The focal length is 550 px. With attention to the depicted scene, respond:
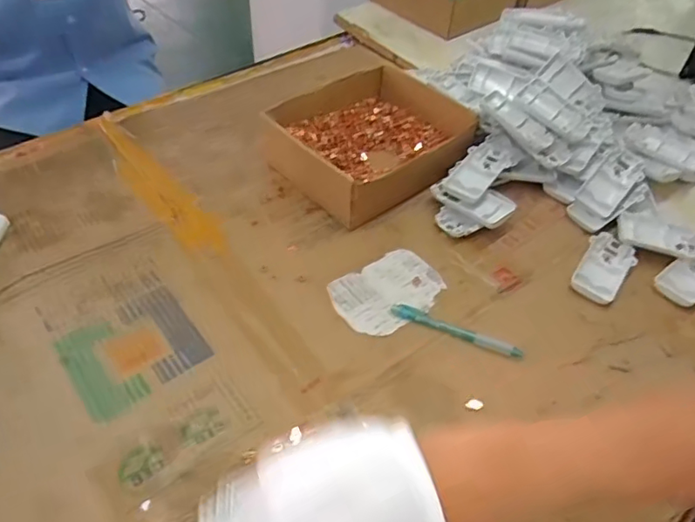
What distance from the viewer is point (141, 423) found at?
1.502ft

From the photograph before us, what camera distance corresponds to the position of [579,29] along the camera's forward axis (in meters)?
0.759

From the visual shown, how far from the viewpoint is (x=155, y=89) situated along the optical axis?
102.9 centimetres

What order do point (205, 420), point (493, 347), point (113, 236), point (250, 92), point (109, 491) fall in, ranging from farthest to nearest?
point (250, 92) > point (113, 236) > point (493, 347) > point (205, 420) > point (109, 491)

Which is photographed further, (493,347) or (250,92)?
(250,92)

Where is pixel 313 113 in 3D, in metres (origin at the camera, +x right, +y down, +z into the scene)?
(-0.044, -0.188, 0.703)

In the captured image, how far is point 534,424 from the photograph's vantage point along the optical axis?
1.575 feet

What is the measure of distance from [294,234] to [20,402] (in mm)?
301

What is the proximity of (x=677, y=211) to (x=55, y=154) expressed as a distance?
0.758 meters

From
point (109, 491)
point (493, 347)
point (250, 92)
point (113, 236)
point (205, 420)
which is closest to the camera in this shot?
point (109, 491)

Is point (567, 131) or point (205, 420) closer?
point (205, 420)

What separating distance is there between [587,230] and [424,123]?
0.242 meters

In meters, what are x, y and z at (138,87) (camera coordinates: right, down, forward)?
(-0.377, -0.312, 0.989)

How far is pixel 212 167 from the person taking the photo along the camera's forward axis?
674 millimetres

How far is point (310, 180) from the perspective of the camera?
630 mm

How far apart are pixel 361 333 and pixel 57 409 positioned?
0.272m

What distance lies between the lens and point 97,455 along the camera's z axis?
43.8 centimetres

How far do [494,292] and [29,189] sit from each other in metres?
0.540

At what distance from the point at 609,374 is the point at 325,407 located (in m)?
0.275

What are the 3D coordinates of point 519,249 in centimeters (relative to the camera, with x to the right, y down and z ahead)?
(19.3, -1.3, 61.9)

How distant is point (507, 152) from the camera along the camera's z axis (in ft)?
2.158

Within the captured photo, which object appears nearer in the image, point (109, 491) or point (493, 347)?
point (109, 491)

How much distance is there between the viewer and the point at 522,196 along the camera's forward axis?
663 mm
